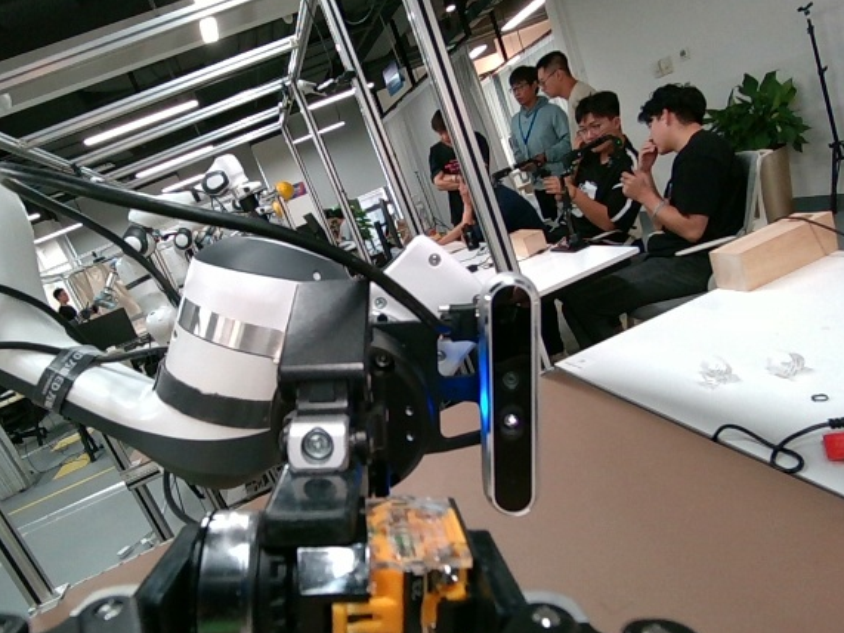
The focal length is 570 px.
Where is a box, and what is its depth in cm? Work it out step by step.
Pixel: (759, 258)
Opposite edges: (764, 228), (784, 274)
Size in the image = sqrt((784 - 764)^2 + (274 - 228)^2) = 50 px
True size ≈ 11.8 cm
Distance from the camera = focal length * true size / size in the image = 570 * 11.8 / 50 = 134.5 cm
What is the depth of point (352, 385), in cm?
14.9
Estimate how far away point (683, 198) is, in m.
2.251
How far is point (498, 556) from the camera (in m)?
0.135
